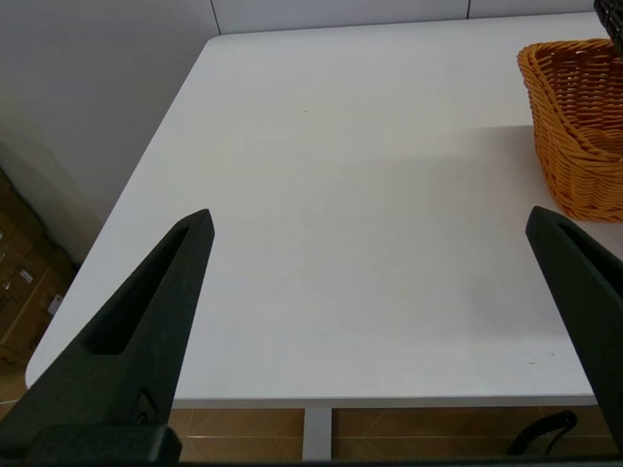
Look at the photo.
Of point (376, 201) and point (516, 239), the more distant from the viewpoint is point (376, 201).
Point (334, 273) and point (376, 201) are 4 inches apart.
When point (228, 61) and point (39, 222) are compared by distance to the camera, the closer is point (228, 61).
distance from point (28, 100) to point (516, 239) is roughly 35 inches
Point (614, 72) is at a depth of 15 inches.
Of point (334, 273) and point (28, 100), the lower depth value goes to point (334, 273).
